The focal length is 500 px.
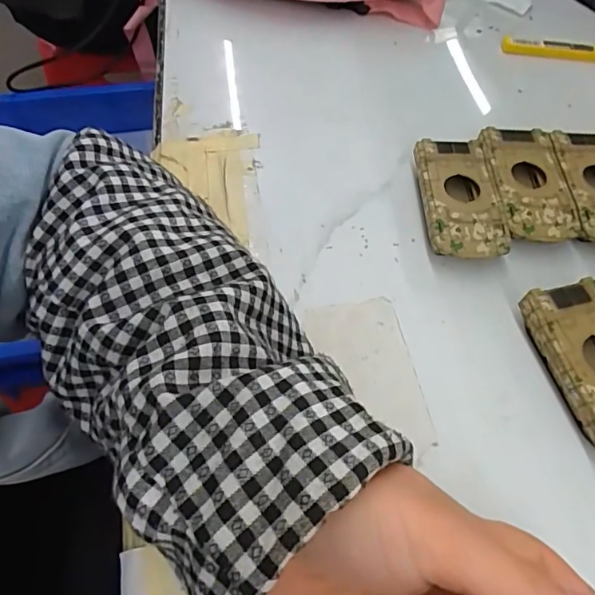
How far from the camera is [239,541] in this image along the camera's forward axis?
15.9 cm

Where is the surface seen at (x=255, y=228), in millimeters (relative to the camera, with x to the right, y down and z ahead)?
(-28, -49, 339)

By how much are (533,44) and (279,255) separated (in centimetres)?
32.9

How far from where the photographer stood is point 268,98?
400mm

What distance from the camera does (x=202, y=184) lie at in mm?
351

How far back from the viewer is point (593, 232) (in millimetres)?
324

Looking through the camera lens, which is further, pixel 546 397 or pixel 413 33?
pixel 413 33

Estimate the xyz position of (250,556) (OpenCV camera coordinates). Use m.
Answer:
(-0.014, 0.074, 0.157)

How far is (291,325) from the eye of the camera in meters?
0.27

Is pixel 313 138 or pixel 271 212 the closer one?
pixel 271 212

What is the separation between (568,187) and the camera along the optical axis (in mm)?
335

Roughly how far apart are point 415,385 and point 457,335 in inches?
1.73

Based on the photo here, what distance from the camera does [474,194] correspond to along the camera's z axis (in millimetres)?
332

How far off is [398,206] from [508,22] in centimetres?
27.6

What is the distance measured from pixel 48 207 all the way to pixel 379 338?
197 mm

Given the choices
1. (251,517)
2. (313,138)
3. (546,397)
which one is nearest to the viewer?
(251,517)

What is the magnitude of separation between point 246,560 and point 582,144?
0.35 m

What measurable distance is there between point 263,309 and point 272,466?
89 millimetres

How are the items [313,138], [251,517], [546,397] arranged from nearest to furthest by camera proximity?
[251,517] < [546,397] < [313,138]

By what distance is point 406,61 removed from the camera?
1.393 ft

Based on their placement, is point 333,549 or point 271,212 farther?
point 271,212

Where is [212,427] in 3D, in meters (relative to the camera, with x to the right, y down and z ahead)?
(-0.029, 0.043, 0.178)

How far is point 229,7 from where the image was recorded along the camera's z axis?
0.44m
